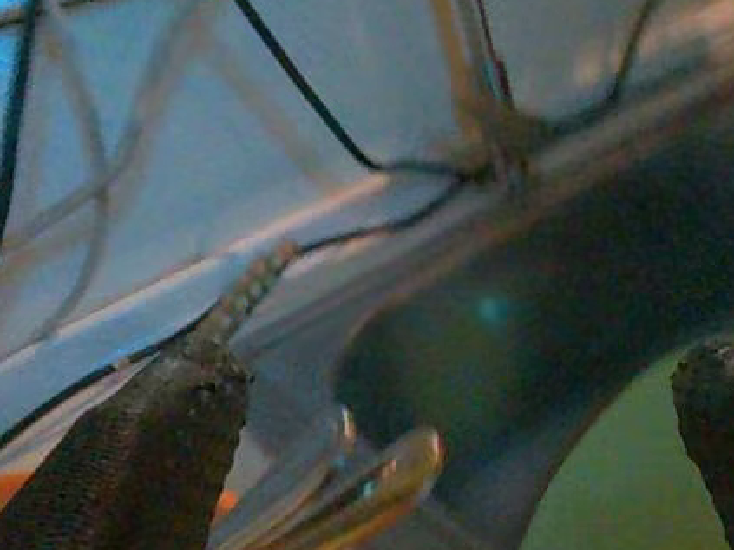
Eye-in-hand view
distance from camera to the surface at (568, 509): 41.4 cm.
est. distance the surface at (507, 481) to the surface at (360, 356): 14.7 cm.
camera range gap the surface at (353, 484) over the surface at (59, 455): 5.9 cm.
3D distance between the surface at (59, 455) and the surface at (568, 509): 39.4 cm.
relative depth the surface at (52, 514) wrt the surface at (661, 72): -54.2 cm.
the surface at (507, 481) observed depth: 44.9 cm.
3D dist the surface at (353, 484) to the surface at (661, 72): 58.1 cm.
